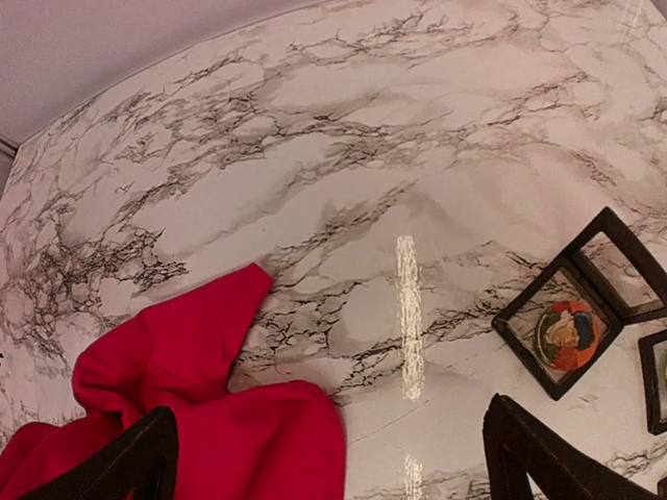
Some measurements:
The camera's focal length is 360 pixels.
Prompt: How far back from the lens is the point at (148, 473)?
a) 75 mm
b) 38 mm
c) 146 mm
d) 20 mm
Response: a) 75 mm

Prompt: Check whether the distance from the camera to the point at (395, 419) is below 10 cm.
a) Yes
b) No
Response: b) No

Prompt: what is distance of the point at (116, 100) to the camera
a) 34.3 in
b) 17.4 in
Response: b) 17.4 in

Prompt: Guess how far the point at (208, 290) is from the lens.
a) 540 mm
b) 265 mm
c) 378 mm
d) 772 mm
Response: b) 265 mm

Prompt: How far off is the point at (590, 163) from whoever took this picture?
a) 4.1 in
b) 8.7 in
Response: b) 8.7 in

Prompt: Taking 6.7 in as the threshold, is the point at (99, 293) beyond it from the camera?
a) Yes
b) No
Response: a) Yes

